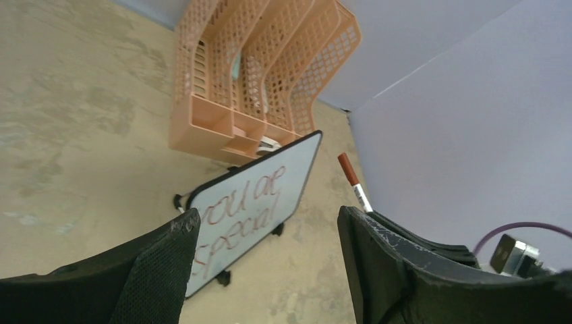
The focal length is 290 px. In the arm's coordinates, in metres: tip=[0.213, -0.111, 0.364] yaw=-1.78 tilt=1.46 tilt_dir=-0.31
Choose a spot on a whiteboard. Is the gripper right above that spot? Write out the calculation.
Whiteboard: pixel (245, 202)
Where the gripper would land: (100, 300)
Offset right in the picture ≈ 0.114 m
Offset up in the picture ≈ 0.126 m
Picture right, in the arm's axes = (cos(yaw), sin(yaw)) = (cos(-1.78), sin(-1.78)) = (-0.208, -0.978)
Picture up, in the arm's axes = (-sin(yaw), cos(yaw)) = (0.978, -0.208)
Move = offset right × picture right + offset up × picture up = 0.114 × (-0.208, -0.978) + 0.126 × (0.978, -0.208) = (0.100, -0.138) m
Goal = tip + move = (0.213, -0.111) + (0.100, -0.138) = (0.313, -0.249) m
Distance to move = √(0.100² + (-0.138)²) = 0.170 m
Lined up (within 0.02 m)? 0.170 ≥ 0.02, so no
